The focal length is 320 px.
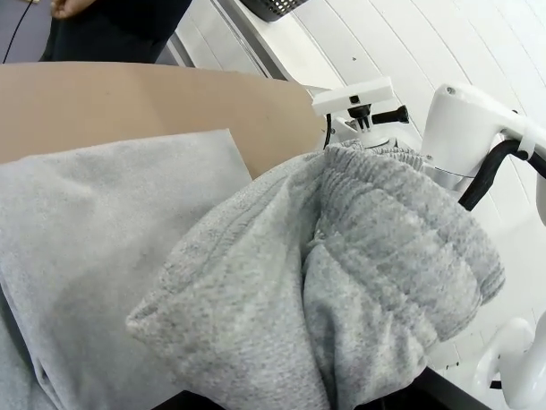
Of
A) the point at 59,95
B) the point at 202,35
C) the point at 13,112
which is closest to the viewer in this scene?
the point at 13,112

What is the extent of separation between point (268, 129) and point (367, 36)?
136.7 centimetres

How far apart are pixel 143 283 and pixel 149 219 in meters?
0.06

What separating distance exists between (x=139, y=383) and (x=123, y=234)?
0.369 ft

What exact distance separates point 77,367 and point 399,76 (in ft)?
5.69

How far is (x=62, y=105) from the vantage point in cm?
23.3

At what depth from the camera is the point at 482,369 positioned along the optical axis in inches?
21.90

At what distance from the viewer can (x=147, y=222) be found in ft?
0.84

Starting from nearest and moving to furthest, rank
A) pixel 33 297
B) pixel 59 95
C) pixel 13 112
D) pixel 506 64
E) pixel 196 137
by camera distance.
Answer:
pixel 33 297
pixel 13 112
pixel 59 95
pixel 196 137
pixel 506 64

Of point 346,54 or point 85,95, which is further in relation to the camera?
point 346,54

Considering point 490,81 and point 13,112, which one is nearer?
point 13,112

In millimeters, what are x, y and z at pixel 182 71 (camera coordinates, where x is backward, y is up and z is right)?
(-403, 182, -124)

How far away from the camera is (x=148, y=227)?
25.5cm

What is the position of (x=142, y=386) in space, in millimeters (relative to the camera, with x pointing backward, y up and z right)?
(-184, -123, -89)

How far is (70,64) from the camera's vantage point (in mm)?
255

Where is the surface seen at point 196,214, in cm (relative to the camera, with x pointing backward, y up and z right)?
(-30.6, -0.9, -7.4)

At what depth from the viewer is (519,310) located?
1.55 m

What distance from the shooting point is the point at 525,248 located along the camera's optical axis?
1478 millimetres

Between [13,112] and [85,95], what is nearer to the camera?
[13,112]

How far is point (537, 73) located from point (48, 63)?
191.8 centimetres

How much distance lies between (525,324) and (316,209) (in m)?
0.81

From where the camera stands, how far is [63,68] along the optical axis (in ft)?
0.81

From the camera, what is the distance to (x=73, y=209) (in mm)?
207
